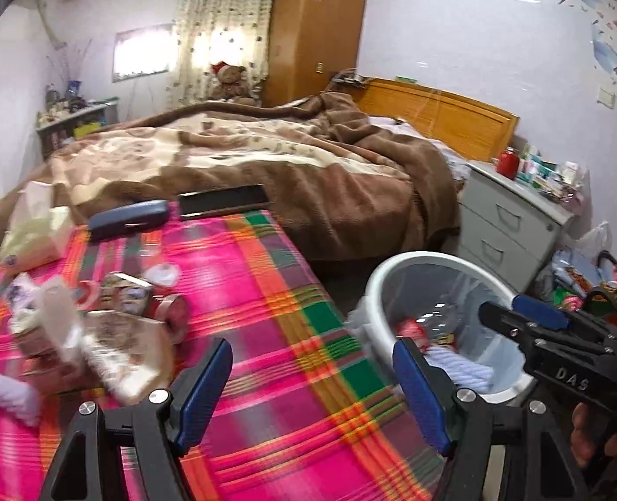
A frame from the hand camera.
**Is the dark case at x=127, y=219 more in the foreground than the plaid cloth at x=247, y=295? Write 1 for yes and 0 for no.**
0

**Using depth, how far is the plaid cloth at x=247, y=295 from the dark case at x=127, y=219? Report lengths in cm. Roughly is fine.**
Roughly 24 centimeters in a straight line.

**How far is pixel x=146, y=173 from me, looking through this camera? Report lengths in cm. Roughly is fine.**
About 58 centimeters from the camera.

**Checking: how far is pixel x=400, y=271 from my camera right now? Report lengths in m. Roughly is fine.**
Close to 0.35 meters.

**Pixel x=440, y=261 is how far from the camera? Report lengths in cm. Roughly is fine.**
Estimated at 37 centimeters.

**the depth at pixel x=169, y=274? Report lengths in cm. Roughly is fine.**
Roughly 28 centimeters from the viewpoint.

